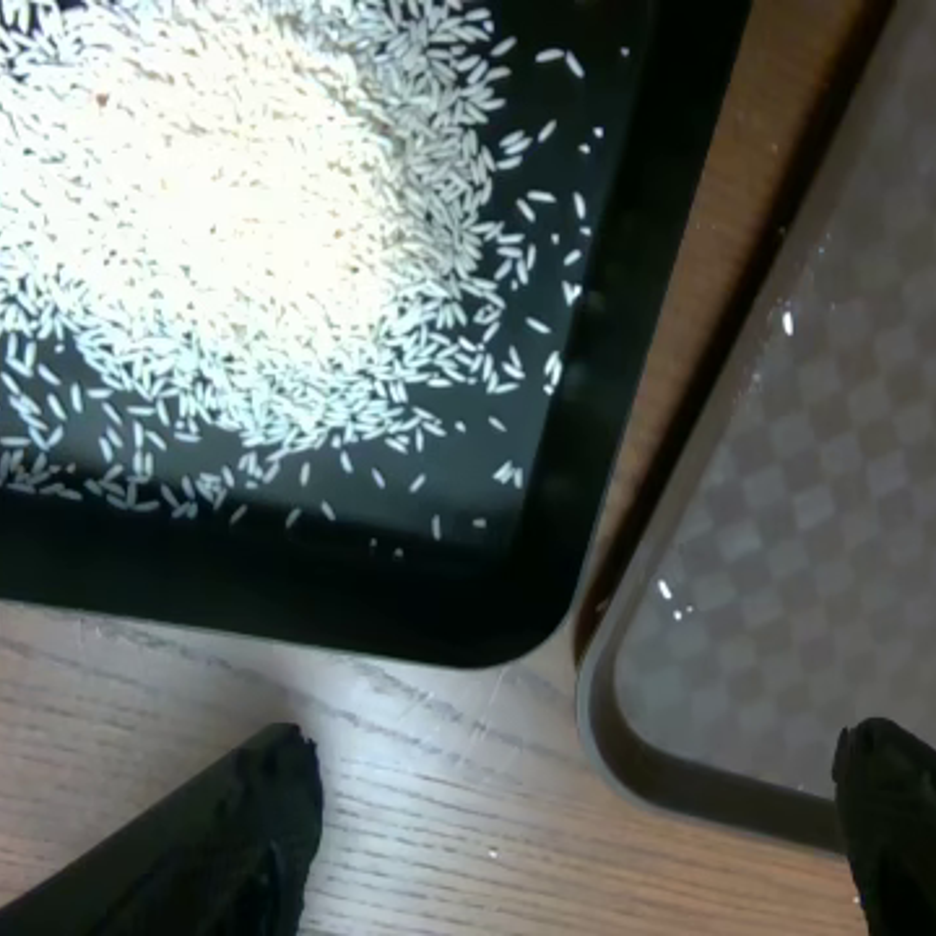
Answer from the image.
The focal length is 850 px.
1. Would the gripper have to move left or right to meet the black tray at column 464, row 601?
Left.
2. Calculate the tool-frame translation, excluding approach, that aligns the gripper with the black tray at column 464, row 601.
Left by 2.9 cm and down by 6.4 cm.
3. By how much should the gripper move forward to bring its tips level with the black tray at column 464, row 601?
12.4 cm.
